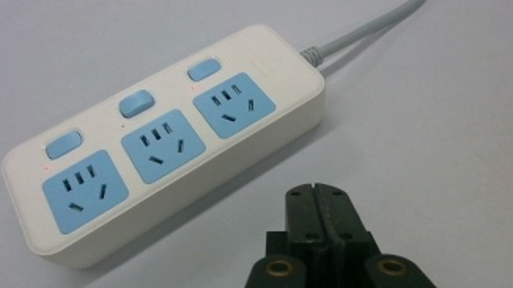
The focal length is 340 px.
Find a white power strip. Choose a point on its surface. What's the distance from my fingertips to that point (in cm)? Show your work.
Where the fingertips would meet: at (315, 211), depth ≈ 11.4 cm
White power strip: at (129, 161), depth ≈ 16.9 cm
Forward = object depth − fingertip depth = 16.9 − 11.4 = 5.5 cm
Right of the fingertips ≈ -8.7 cm
Down from the fingertips ≈ -2.1 cm
Distance = √(forward² + right² + down²) = √(5.5² + (-8.7)² + (-2.1)²) = 10.5 cm
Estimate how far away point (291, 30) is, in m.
0.252
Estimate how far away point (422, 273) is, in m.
0.070
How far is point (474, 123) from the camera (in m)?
0.208
